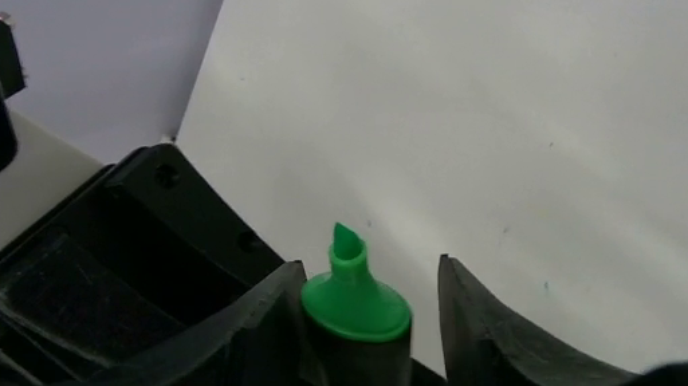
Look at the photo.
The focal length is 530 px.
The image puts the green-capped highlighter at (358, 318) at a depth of thirteen centimetres.
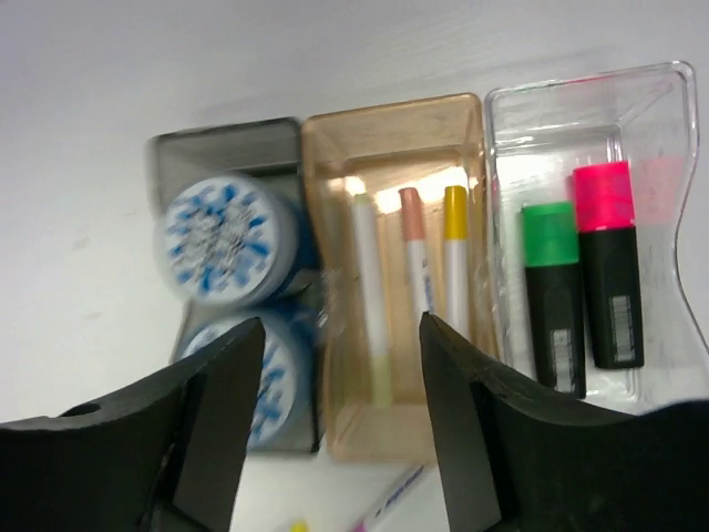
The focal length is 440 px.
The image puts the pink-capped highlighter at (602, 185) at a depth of twenty-two centimetres.
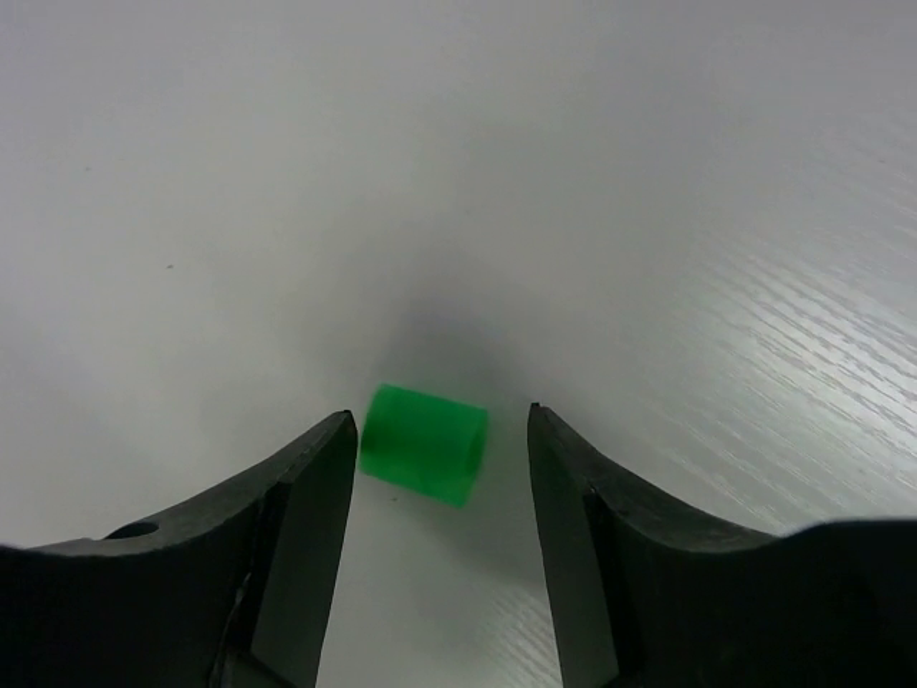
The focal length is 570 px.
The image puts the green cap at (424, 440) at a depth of fourteen centimetres.
